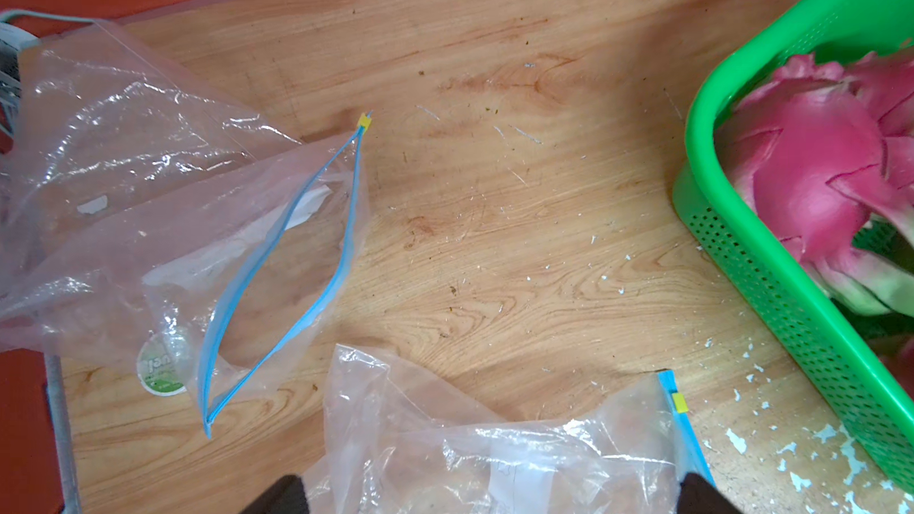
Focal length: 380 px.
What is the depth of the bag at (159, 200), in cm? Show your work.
True span ≈ 22.9 cm
Edges: (99, 364), (203, 83)
Span in pixels = √((203 − 99)² + (364 − 83)²) = 300 px
Depth = focal length × true span / span in pixels = 380 × 22.9 / 300 = 29.0 cm
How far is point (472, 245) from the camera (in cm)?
31.7
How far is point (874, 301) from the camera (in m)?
0.264
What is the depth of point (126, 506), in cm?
27.4
